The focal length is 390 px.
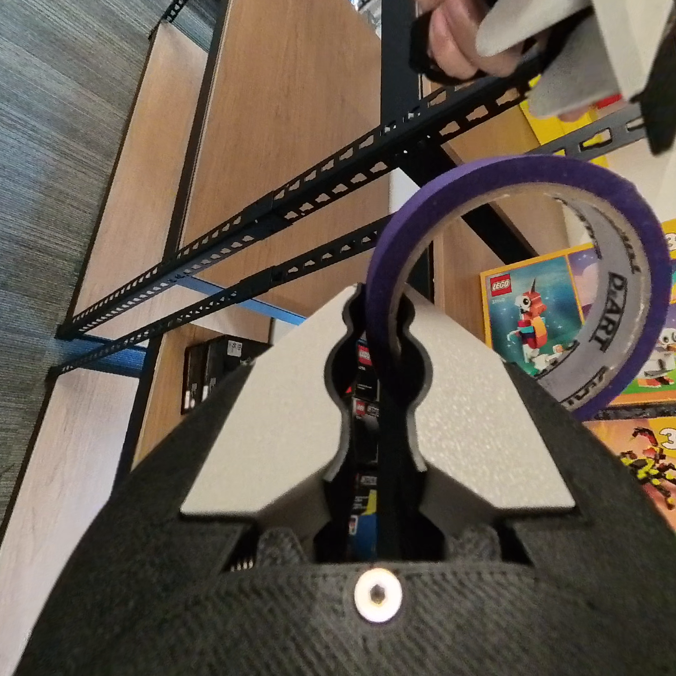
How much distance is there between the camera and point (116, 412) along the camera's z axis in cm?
116.3

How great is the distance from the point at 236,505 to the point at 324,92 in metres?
1.291

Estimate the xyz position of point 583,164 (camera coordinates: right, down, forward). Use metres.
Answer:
(0.066, -0.047, 0.095)

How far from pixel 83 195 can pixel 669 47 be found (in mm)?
1492

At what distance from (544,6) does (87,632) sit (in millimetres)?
190

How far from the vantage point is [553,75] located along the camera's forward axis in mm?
159

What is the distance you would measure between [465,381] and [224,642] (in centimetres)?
6.3

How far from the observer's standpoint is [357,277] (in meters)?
1.088

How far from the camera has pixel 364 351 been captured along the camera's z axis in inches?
25.38

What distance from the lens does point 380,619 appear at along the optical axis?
0.053 metres

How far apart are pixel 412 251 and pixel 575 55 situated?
13.2 cm

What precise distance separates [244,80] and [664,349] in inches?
39.22

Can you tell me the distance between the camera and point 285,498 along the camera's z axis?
6.9cm

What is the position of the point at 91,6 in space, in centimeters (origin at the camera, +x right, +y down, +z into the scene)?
(-81.5, -113.1, 139.5)

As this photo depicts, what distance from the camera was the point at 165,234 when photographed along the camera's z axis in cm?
134.2

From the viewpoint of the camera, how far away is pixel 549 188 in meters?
0.099

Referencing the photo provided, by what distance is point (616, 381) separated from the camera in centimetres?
12.1

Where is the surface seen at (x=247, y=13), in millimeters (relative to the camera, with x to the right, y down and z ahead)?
(-209, -795, 955)
